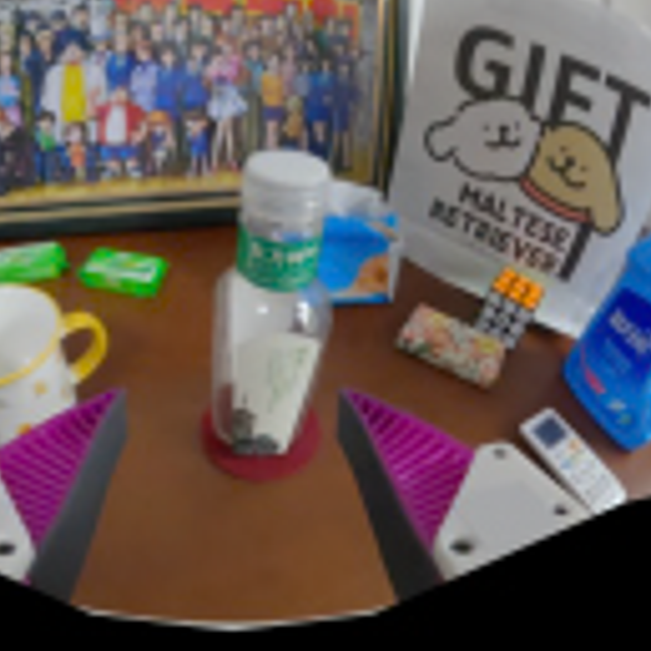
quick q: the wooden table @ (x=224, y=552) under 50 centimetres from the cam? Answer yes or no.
Yes.
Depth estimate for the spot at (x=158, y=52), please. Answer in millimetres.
I'd estimate 384 millimetres.
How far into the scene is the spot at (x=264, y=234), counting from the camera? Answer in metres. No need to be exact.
0.19 metres from the camera.
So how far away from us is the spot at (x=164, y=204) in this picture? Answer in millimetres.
Estimated at 474 millimetres.
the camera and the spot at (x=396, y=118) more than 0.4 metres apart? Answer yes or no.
Yes.
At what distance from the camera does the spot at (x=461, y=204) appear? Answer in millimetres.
Maybe 452 millimetres.
